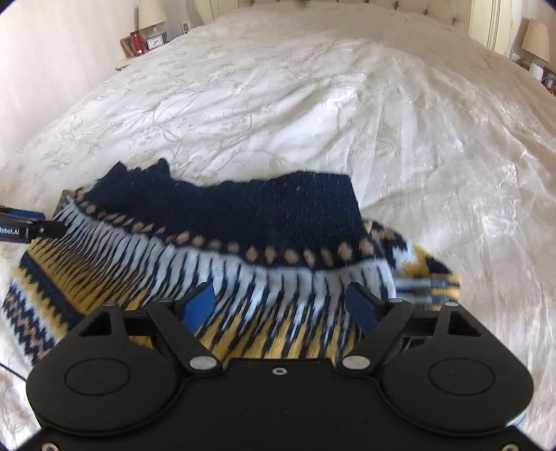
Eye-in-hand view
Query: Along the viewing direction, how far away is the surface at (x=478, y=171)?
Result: Around 22.5 cm.
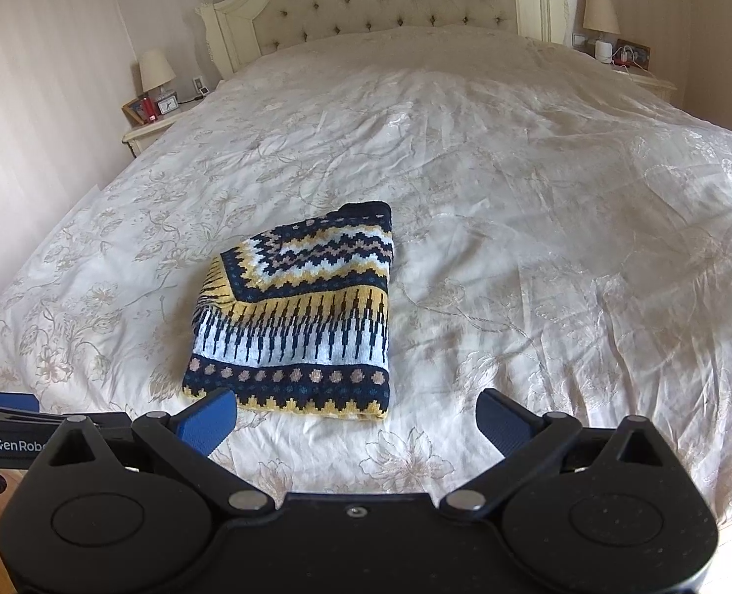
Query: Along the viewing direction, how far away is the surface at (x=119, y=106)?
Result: Around 134.4 cm.
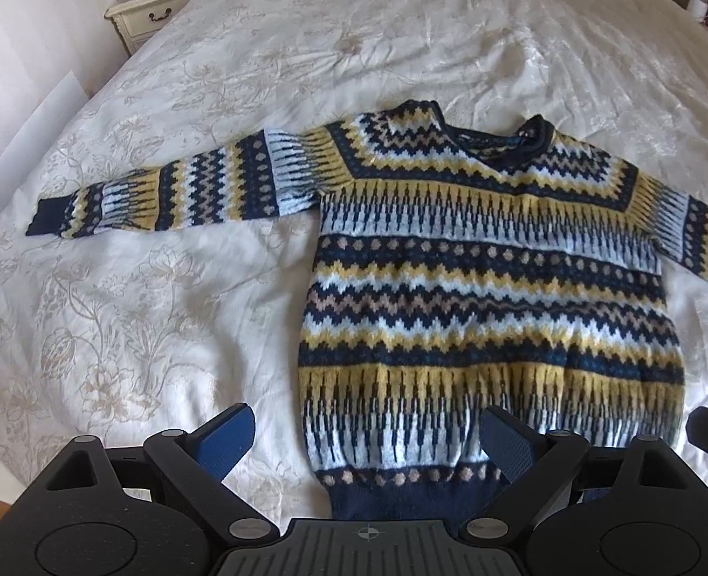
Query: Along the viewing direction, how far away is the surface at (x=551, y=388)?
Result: Around 29.9 cm.
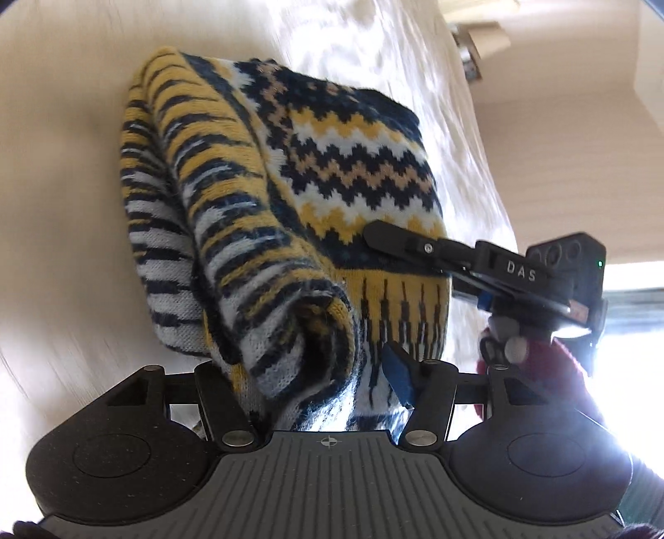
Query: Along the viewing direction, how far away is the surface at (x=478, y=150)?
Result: Around 78.9 cm.
